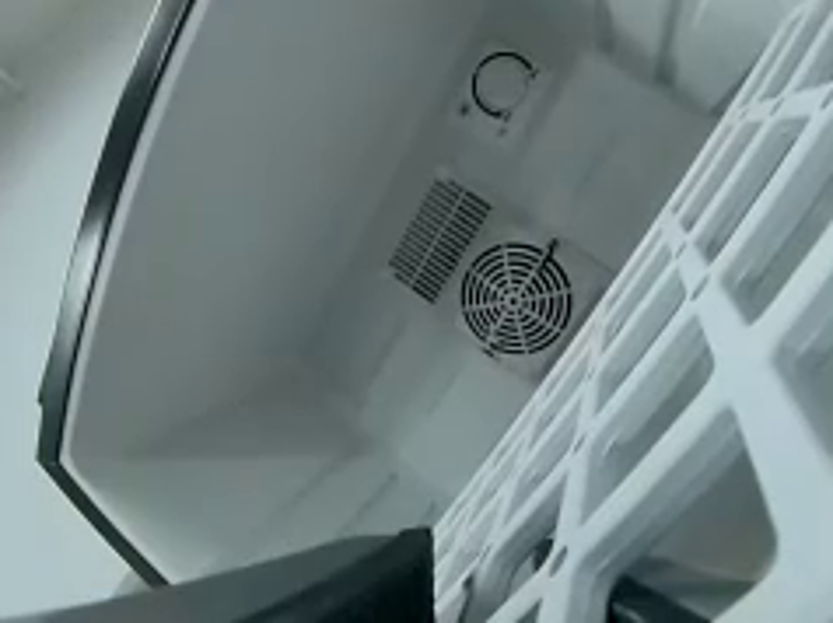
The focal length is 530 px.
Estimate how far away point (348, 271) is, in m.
0.397
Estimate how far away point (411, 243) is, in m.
0.383
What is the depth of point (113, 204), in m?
0.201
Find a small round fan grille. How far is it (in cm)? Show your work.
Position in the image: (519, 302)
Edge pixels: (460, 299), (572, 299)
Size in the image = 572 - 460 = 112 px
Real size ≈ 7.9 cm
Distance = focal length × real size / size in the image = 530 × 7.9 / 112 = 37.4 cm
